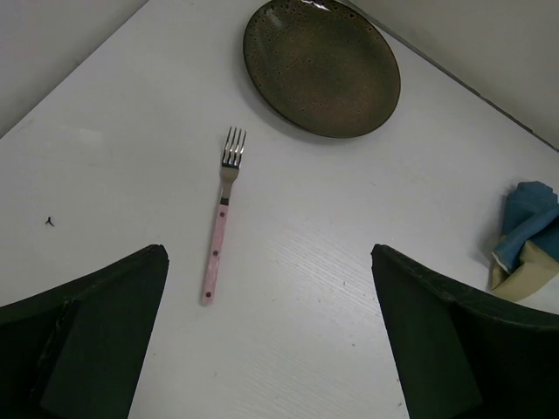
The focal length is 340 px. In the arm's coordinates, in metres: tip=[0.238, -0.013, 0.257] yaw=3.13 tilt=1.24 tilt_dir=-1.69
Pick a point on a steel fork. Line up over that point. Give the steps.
Steel fork: at (220, 229)
Where the gripper would land: (215, 300)
Error right in the picture ≈ 0.001 m
Error up in the picture ≈ 0.080 m
Picture right, in the arm's axes = (cos(yaw), sin(yaw)) = (cos(3.13), sin(3.13)) = (-1.000, 0.012)
Picture up, in the arm's axes = (-sin(yaw), cos(yaw)) = (-0.012, -1.000)
Move = error right · picture right + error up · picture up = 0.001 · (-1.000, 0.012) + 0.080 · (-0.012, -1.000) = (-0.002, -0.080) m
Target = tip + move = (0.238, -0.013) + (-0.002, -0.080) = (0.236, -0.093) m
Length of the move = √((-0.002)² + (-0.080)²) = 0.080 m
Lined up to begin with (within 0.02 m)? 0.080 ≥ 0.02, so no
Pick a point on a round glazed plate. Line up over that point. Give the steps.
Round glazed plate: at (321, 65)
Where the gripper would land: (215, 300)
Error right in the picture ≈ 0.134 m
Error up in the picture ≈ 0.336 m
Picture right, in the arm's axes = (cos(yaw), sin(yaw)) = (cos(3.13), sin(3.13)) = (-1.000, 0.012)
Picture up, in the arm's axes = (-sin(yaw), cos(yaw)) = (-0.012, -1.000)
Move = error right · picture right + error up · picture up = 0.134 · (-1.000, 0.012) + 0.336 · (-0.012, -1.000) = (-0.138, -0.334) m
Target = tip + move = (0.238, -0.013) + (-0.138, -0.334) = (0.100, -0.347) m
Length of the move = √((-0.138)² + (-0.334)²) = 0.361 m
Lined up to begin with (within 0.02 m)? 0.361 ≥ 0.02, so no
